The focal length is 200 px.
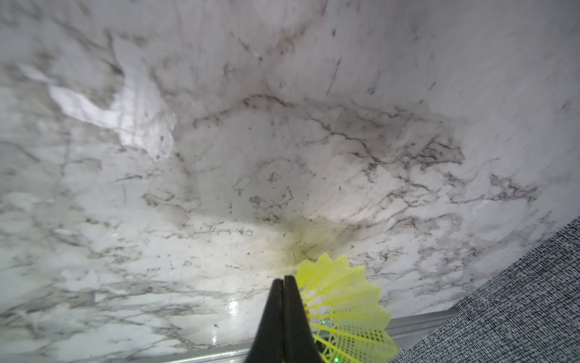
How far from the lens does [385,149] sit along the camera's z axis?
10.2cm

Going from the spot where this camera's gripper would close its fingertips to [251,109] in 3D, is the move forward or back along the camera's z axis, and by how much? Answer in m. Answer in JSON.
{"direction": "back", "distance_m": 0.023}

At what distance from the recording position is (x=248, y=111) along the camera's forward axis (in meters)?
0.07

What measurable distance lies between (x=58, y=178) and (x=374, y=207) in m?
0.14

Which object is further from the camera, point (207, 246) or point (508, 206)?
point (508, 206)

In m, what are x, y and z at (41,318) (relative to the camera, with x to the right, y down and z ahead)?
(-0.119, 0.066, 0.100)

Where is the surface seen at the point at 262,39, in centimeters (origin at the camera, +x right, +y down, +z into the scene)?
(-0.6, -3.9, 6.2)

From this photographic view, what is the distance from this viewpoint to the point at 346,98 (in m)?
0.08

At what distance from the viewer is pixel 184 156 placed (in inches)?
2.97

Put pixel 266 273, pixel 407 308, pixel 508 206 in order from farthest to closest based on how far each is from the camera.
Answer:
pixel 407 308 > pixel 508 206 > pixel 266 273

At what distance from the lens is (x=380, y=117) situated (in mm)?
90

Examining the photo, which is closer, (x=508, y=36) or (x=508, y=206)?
(x=508, y=36)

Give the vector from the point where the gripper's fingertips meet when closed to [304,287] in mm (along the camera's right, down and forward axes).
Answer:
(13, 16, 35)

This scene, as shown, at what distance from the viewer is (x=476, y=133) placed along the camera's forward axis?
0.11 metres

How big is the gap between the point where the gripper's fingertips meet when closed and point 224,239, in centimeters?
3.8

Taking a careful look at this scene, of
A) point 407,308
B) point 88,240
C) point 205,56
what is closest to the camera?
point 205,56

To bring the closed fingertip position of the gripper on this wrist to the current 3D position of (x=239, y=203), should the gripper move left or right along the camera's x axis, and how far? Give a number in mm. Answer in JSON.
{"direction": "left", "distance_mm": 21}

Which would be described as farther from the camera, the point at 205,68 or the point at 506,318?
the point at 506,318

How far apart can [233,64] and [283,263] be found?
0.11 meters

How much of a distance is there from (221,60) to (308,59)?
1.12 inches

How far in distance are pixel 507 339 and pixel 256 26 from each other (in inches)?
21.88

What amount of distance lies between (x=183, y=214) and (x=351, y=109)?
0.08 metres

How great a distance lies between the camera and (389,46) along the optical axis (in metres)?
0.07

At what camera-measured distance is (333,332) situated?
11.6 cm

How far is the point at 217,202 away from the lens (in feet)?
0.30

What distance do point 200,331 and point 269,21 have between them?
0.18 metres

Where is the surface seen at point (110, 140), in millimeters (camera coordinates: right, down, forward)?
(-56, -11, 66)
